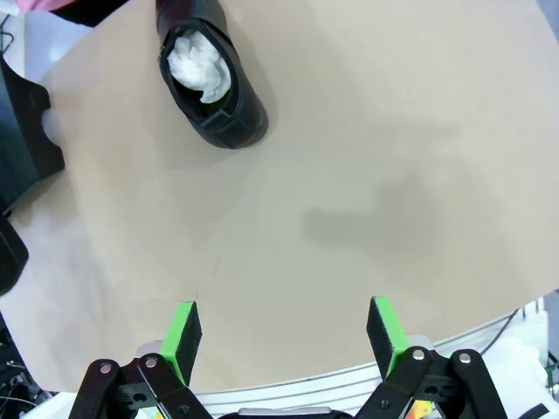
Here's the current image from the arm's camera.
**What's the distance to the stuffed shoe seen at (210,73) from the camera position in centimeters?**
29.2

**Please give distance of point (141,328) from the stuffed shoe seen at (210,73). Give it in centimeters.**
36.9

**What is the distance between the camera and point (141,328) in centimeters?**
42.8

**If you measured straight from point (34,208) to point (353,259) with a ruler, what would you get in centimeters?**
54.4

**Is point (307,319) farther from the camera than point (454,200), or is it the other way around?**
point (307,319)

